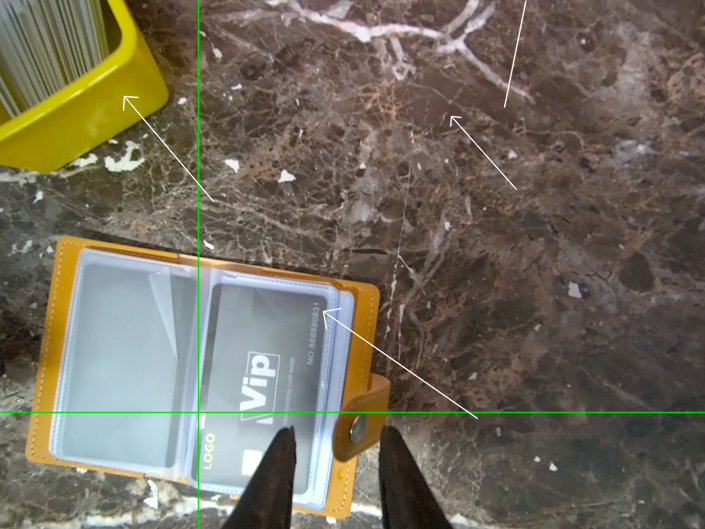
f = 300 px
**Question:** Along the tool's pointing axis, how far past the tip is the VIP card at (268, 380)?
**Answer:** 0.042 m from the fingertips.

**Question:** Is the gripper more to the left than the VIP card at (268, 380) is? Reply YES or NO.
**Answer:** NO

